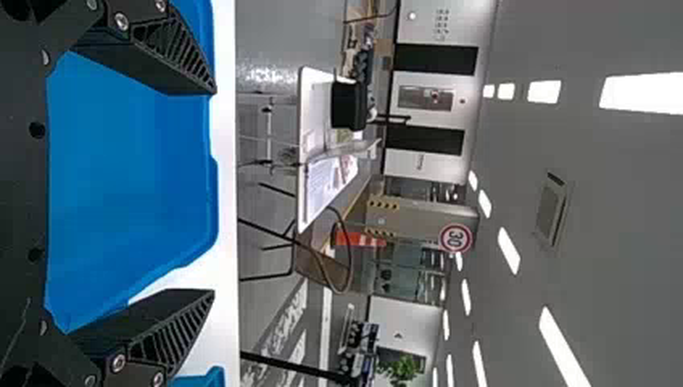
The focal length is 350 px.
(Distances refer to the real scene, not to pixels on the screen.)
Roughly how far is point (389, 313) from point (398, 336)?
64.8cm

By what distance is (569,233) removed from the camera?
11.809 ft

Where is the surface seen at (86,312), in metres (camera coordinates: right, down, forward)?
(-0.228, 0.107, 0.308)

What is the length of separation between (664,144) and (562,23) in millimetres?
2829

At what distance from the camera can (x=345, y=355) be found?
8155mm

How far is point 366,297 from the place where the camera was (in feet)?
32.736

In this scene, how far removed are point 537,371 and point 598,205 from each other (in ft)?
6.939

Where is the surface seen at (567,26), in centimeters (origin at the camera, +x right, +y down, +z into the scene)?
(280.2, -205.7, 428.3)

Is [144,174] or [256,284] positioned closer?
[144,174]

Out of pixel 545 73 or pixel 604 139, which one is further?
pixel 545 73

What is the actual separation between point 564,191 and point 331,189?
3.220 m

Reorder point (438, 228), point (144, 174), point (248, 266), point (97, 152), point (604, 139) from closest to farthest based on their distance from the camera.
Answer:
point (97, 152), point (144, 174), point (248, 266), point (604, 139), point (438, 228)

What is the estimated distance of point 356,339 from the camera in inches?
349.52

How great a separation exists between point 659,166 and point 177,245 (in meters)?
3.130

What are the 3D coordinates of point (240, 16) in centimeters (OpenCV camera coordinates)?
(-62.8, -109.0, 215.3)

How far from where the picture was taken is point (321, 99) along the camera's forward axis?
1389 mm

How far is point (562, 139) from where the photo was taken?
4.016m

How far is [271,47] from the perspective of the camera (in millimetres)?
2626

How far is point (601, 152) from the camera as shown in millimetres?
3168

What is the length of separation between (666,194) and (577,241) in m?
1.191

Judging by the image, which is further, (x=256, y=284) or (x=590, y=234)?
(x=590, y=234)

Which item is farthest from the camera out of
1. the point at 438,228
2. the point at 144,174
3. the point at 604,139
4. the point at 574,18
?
the point at 438,228

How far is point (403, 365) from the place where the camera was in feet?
30.143
